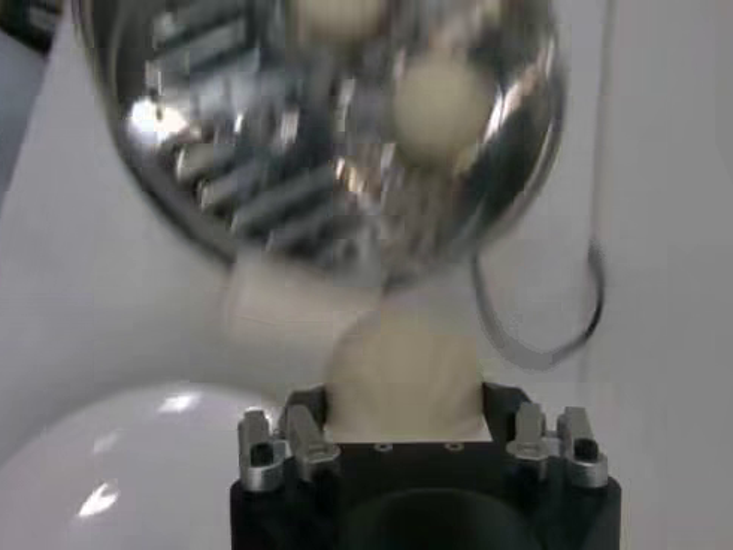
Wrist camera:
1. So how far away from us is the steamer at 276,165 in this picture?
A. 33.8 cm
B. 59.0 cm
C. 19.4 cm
A
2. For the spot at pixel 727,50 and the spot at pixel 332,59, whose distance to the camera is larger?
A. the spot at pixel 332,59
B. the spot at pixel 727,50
B
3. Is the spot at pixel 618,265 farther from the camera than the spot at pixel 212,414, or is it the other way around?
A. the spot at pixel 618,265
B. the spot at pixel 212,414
A
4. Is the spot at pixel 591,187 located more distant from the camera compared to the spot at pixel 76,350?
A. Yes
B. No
A
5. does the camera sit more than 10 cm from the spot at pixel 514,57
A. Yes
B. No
A
